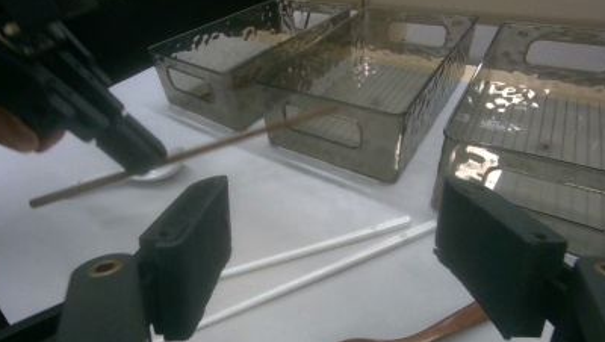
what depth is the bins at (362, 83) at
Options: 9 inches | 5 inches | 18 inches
18 inches
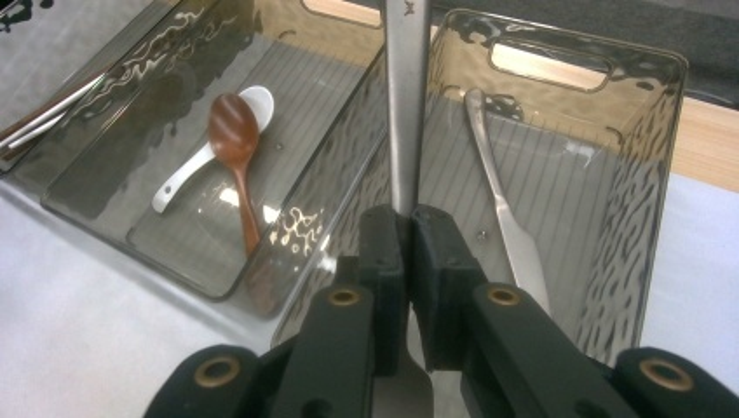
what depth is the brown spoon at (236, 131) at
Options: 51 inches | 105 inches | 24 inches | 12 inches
12 inches
